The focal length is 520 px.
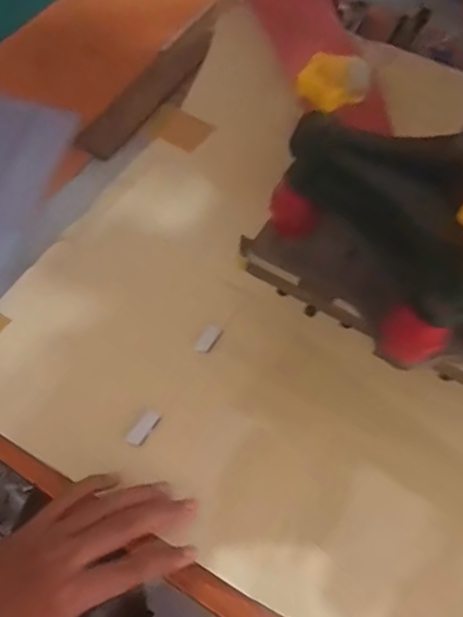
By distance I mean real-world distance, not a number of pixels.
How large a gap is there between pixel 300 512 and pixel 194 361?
153 mm

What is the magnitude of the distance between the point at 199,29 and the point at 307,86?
0.459 m

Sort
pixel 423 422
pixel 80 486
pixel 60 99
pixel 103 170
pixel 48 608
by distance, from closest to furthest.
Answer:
pixel 48 608 < pixel 80 486 < pixel 423 422 < pixel 103 170 < pixel 60 99

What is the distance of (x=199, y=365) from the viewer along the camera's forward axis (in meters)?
0.457

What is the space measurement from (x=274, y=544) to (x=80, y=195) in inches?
15.61

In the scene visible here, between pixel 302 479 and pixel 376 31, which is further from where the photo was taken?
pixel 376 31

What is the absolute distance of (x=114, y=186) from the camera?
0.560 metres

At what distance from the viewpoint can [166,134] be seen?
0.607 metres

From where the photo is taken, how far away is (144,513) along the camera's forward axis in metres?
0.351

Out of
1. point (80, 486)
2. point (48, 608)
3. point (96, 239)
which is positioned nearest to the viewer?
point (48, 608)

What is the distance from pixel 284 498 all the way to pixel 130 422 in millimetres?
139

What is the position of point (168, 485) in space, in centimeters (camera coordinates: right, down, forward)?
(-4.8, 13.5, 38.7)

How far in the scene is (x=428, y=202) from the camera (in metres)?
0.308

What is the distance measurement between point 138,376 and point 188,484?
100 mm

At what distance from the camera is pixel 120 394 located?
0.427m

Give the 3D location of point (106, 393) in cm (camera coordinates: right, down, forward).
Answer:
(-10.4, 7.1, 42.7)

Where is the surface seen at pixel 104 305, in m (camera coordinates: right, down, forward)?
(-0.116, -0.003, 0.471)

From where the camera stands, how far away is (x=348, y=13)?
715mm

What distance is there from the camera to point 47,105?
2.113ft

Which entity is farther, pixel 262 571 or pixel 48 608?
pixel 262 571

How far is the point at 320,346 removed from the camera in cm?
48.6

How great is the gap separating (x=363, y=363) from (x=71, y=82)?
0.505 meters

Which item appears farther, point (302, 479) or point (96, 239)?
point (96, 239)
